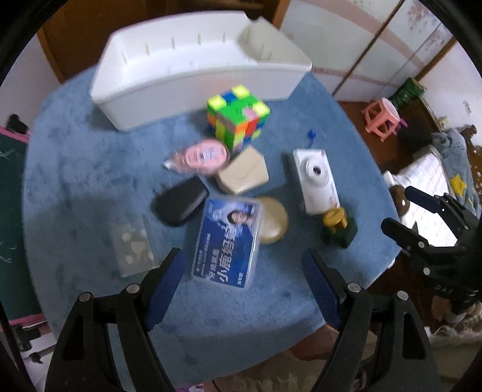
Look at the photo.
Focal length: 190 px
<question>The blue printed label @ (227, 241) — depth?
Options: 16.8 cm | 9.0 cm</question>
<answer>16.8 cm</answer>
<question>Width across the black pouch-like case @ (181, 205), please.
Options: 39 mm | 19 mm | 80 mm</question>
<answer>39 mm</answer>
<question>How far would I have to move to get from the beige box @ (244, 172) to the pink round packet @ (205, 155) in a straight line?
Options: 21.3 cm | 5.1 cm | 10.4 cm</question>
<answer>5.1 cm</answer>
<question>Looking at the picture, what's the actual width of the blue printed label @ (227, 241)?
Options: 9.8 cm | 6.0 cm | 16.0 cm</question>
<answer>6.0 cm</answer>
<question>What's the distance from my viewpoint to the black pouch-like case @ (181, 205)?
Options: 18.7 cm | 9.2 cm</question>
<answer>18.7 cm</answer>
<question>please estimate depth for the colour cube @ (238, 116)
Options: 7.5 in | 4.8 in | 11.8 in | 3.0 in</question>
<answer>7.5 in</answer>
